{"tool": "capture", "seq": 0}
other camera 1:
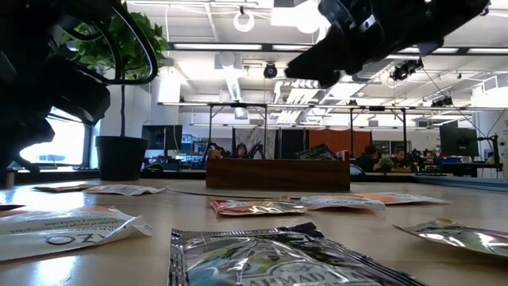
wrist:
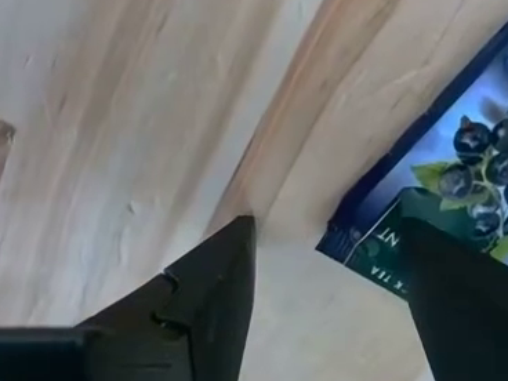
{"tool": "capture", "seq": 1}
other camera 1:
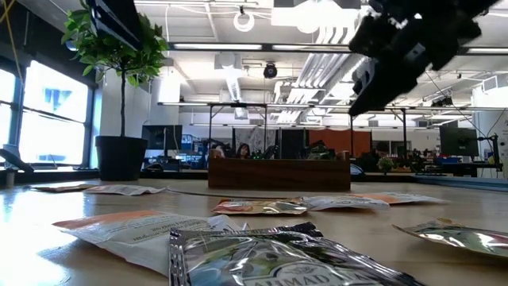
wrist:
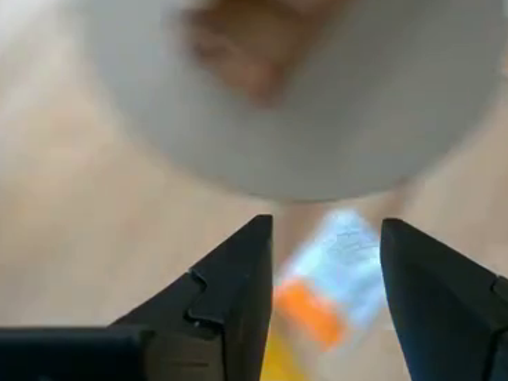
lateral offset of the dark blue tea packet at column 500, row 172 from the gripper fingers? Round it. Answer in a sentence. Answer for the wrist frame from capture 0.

The left/right displacement of the dark blue tea packet at column 500, row 172 relative to the tool tip is 4 cm right.

